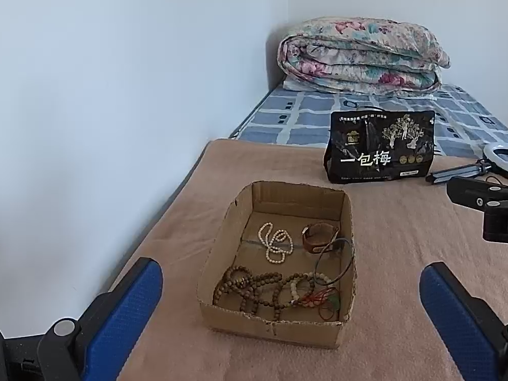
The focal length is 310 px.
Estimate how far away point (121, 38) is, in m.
0.396
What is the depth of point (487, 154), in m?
0.724
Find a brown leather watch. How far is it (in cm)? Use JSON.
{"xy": [316, 234], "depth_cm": 48.8}
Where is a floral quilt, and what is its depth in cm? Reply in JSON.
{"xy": [356, 55], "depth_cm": 123.4}
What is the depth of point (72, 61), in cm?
31.0
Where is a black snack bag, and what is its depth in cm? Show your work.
Pixel: (372, 145)
Edges: (379, 109), (379, 180)
Apparent size = 180 - 109 = 71 px
True size: about 14.9 cm
Distance = focal length * true size / apparent size = 310 * 14.9 / 71 = 65.1 cm
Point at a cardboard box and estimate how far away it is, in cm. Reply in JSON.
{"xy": [291, 207], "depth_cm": 53.2}
